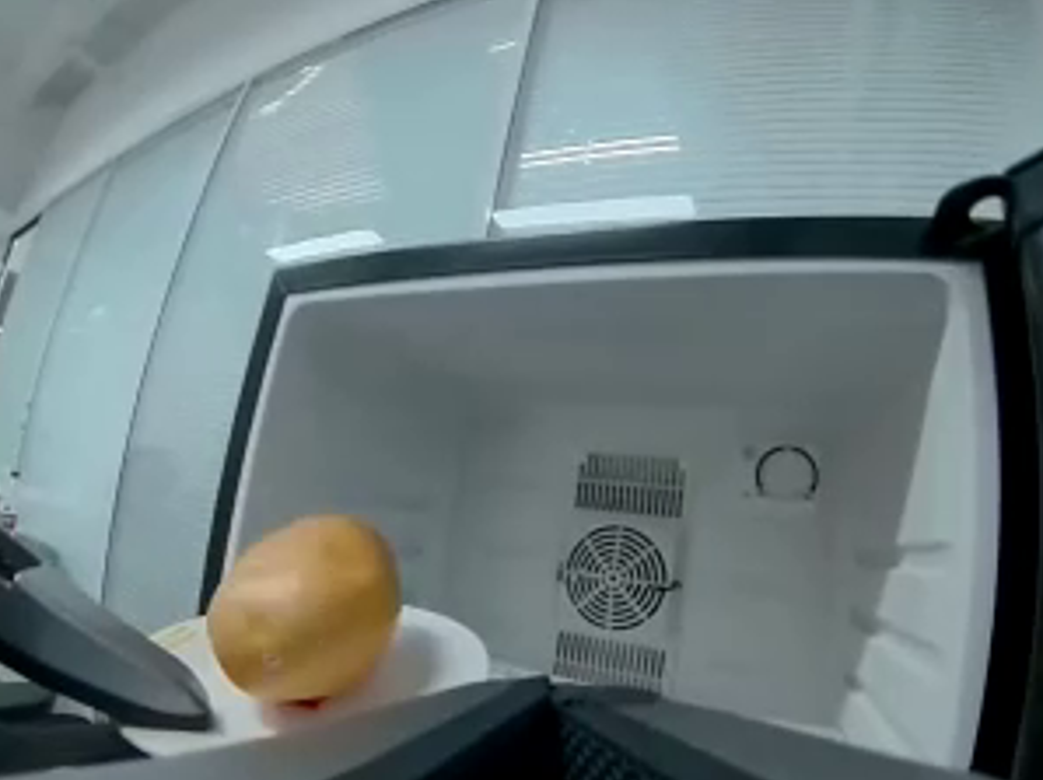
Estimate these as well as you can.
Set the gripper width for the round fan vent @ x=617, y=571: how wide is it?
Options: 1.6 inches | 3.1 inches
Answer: 3.1 inches
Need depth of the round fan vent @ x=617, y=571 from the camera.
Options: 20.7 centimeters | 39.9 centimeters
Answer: 39.9 centimeters
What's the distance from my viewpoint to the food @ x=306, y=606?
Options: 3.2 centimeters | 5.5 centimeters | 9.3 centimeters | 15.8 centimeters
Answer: 15.8 centimeters
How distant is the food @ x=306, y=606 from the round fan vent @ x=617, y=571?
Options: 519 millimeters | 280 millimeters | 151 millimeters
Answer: 280 millimeters
